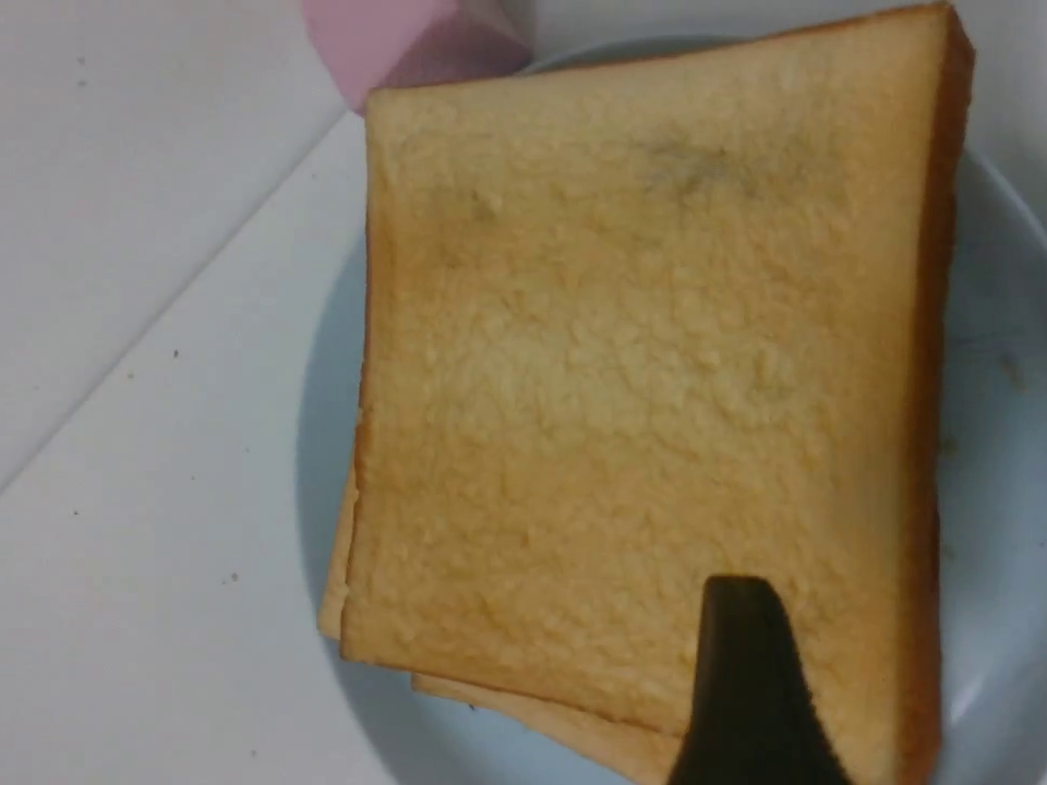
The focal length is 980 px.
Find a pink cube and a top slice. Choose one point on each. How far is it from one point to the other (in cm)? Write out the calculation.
Pink cube: at (404, 39), depth: about 22.3 cm
Top slice: at (645, 361), depth: about 19.0 cm
Difference across the image: about 9.0 cm
Depth difference = 22.3 - 19.0 = 3.3 cm
Distance = sqrt(difference across the image^2 + depth difference^2) = sqrt(9.0^2 + 3.3^2) = 9.6 cm
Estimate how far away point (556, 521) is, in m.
0.198
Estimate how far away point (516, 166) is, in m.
0.206
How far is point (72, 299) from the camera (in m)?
0.342
